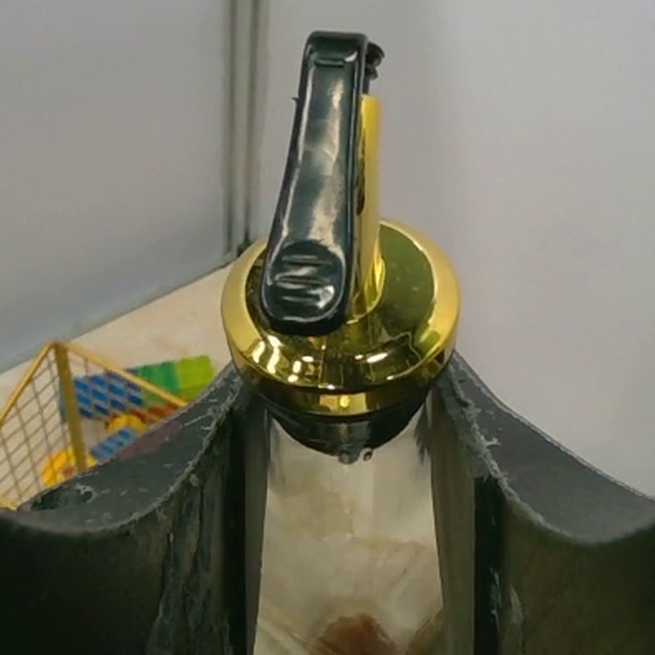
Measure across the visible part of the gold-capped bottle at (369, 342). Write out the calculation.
Physical size ≈ 3.4 cm
Edges: (229, 342), (453, 342)
Size in pixels = 453 − 229 = 224 px
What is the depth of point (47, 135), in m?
0.619
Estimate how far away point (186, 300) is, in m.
0.755
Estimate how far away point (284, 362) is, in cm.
10.2
